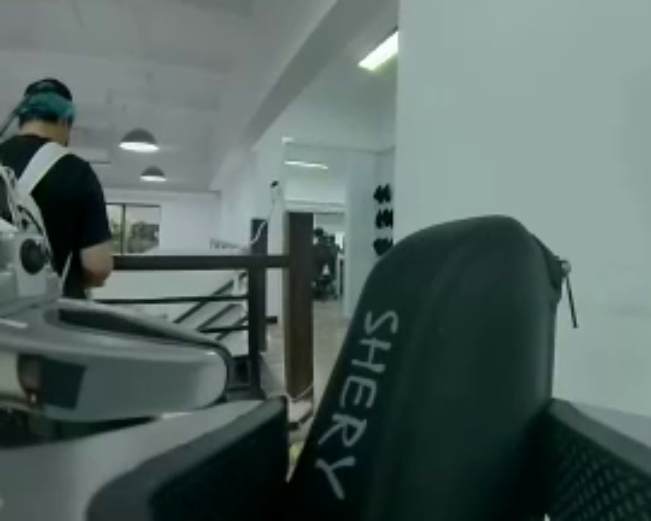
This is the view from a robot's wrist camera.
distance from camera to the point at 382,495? 9.0 centimeters.
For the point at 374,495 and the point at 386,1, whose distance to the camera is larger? The point at 386,1.
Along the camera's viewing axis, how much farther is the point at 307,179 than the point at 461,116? 414.1 centimeters.
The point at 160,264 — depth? 182.7 centimeters.
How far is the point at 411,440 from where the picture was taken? 9.2 centimeters.
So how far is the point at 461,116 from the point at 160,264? 160.6 centimeters.
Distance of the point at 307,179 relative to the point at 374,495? 491.9 centimeters.
